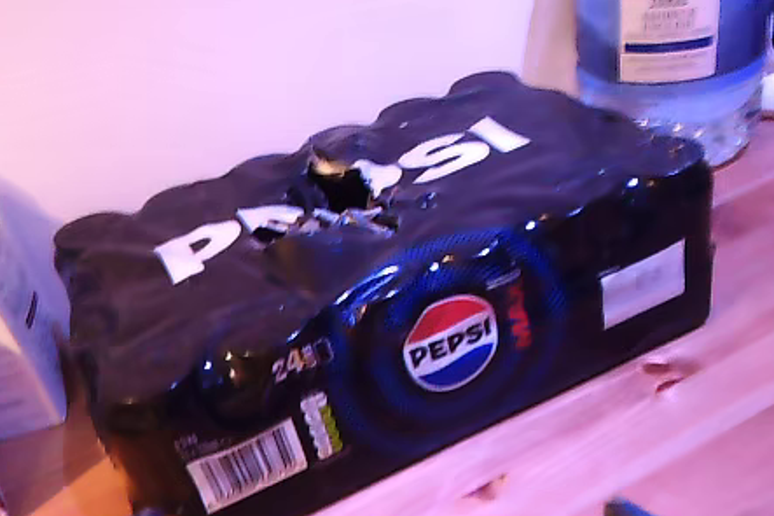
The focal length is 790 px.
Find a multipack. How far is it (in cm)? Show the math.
Location: (395, 301)
Edges: (90, 409), (710, 182)
Span in pixels = √((710 - 90)² + (409 - 182)²) = 660 px
Actual span ≈ 37.5 cm
Depth = focal length · actual span / span in pixels = 790 · 37.5 / 660 = 44.9 cm
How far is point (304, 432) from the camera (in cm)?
42.9
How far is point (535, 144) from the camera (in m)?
0.519
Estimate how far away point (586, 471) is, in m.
0.447
